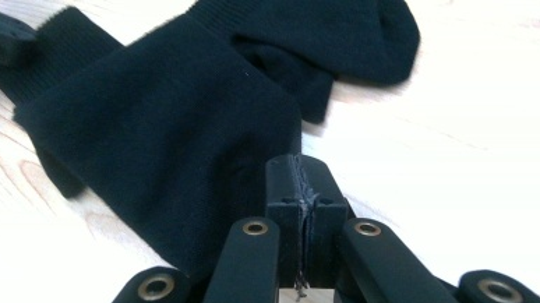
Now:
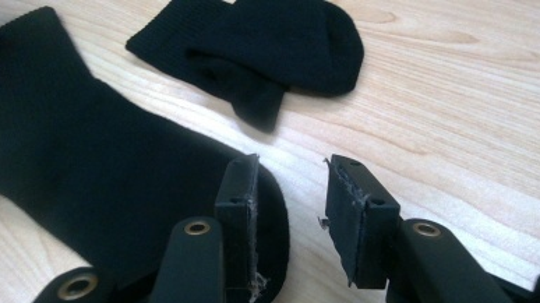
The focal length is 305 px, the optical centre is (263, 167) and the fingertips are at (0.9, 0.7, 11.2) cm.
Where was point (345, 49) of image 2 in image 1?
[399, 36]
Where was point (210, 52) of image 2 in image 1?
[257, 38]
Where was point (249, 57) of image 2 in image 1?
[298, 44]
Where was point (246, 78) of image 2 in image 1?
[295, 66]
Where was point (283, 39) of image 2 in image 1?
[333, 25]
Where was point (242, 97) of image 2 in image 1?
[291, 85]
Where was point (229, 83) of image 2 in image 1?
[278, 70]
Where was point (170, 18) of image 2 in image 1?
[211, 3]
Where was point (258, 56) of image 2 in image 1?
[308, 43]
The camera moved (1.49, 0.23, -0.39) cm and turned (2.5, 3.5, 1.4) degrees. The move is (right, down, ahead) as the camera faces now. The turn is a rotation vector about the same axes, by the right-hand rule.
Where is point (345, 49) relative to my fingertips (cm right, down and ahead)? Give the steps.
Same point in image 1: (399, 36)
Lens distortion: small
With the camera's turn undone = (399, 36) rotated by (-2.5, -3.5, -1.4) degrees = (372, 52)
Shift in x = 372 - 345 = 27 px
Pixels from centre = 372 - 263 = 109 px
Depth = (focal length · move right - pixels from centre · move ahead) / shift = (305 · 1.49 - 109 · (-0.39)) / 27 = (454.45 - (-42.51)) / 27 = 496.96 / 27 = 18.4 cm
Right of the camera = (x - centre x) · depth / focal length = (345 - 263) · 18.4 / 305 = 4.9 cm
Down from the camera = (y - centre y) · depth / focal length = (49 - 167) · 18.4 / 305 = -7.1 cm
Offset = (right, down, depth) - fingertips = (4.9, -7.1, 18.4) - (0.9, 0.7, 11.2) = (4.0, -7.8, 7.2) cm
Between the fingers? no
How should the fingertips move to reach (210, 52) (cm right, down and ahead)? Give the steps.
Same point in image 1: (257, 38)
Lens distortion: small
With the camera's turn undone = (257, 38) rotated by (-2.5, -3.5, -1.4) degrees = (236, 53)
Shift in x = 236 - 210 = 26 px
Pixels from centre = 236 - 263 = -27 px
Depth = (focal length · move right - pixels from centre · move ahead) / shift = (305 · 1.49 - (-27) · (-0.39)) / 26 = (454.45 - 10.53) / 26 = 443.92 / 26 = 17.1 cm
Right of the camera = (x - centre x) · depth / focal length = (210 - 263) · 17.1 / 305 = -3.0 cm
Down from the camera = (y - centre y) · depth / focal length = (52 - 167) · 17.1 / 305 = -6.4 cm
Offset = (right, down, depth) - fingertips = (-3.0, -6.4, 17.1) - (0.9, 0.7, 11.2) = (-3.9, -7.1, 5.9) cm
Between the fingers? no
